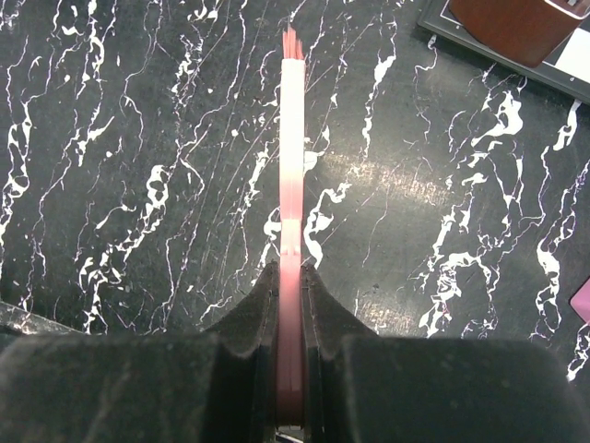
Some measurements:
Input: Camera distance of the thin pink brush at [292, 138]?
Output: 14.0cm
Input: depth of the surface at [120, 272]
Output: 38.4cm
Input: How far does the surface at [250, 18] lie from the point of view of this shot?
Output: 35.1cm
